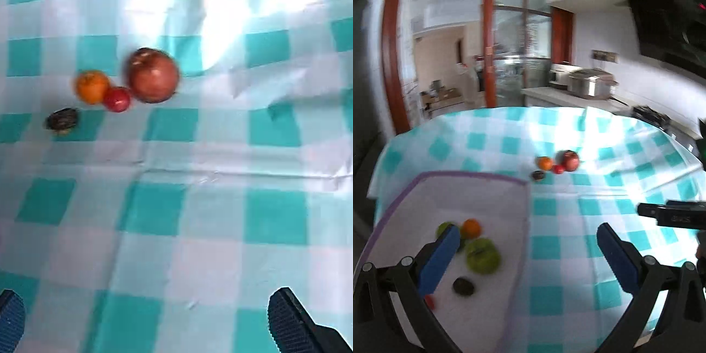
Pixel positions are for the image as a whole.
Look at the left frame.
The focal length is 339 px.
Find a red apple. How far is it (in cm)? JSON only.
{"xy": [154, 74], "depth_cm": 36.2}
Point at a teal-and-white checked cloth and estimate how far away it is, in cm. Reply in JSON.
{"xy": [256, 225], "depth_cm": 27.9}
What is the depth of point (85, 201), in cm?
33.0
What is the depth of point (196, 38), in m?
0.385
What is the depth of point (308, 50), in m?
0.323
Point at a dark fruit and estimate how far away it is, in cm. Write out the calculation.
Pixel: (62, 120)
Endpoints: (46, 126), (79, 115)
Size in the image = sqrt((79 - 46)^2 + (126 - 115)^2) = 35 px
Real size: about 4.1 cm
Distance = focal length * real size / size in the image = 339 * 4.1 / 35 = 39.7 cm
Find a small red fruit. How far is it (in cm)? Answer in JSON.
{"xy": [117, 100], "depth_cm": 38.4}
